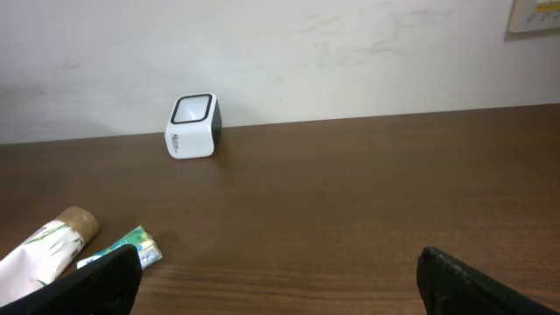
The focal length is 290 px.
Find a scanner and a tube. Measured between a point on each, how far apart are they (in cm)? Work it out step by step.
Scanner: pixel (193, 125), depth: about 52.2 cm
Tube: pixel (44, 249), depth: about 30.7 cm
Gap in the image plane: about 18.8 cm
Depth gap = 52.2 - 30.7 = 21.5 cm
Distance = sqrt(gap in the image plane^2 + depth gap^2) = sqrt(18.8^2 + 21.5^2) = 28.6 cm
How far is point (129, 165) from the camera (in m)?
0.548
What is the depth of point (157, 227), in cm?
37.9
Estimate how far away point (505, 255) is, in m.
0.277
